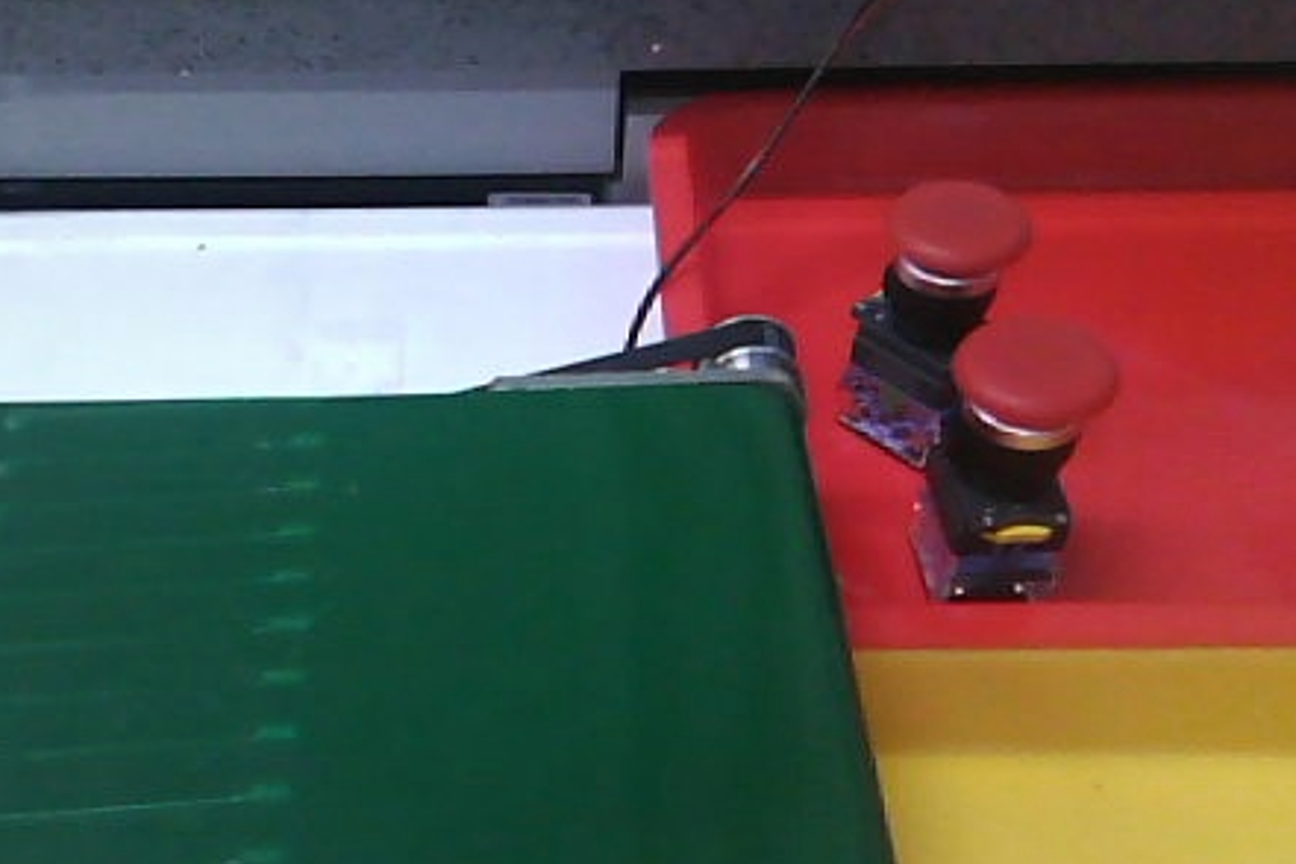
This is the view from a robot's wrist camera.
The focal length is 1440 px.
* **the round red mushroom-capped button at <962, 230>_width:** 36 mm.
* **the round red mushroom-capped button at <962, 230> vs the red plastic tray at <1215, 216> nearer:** The round red mushroom-capped button.
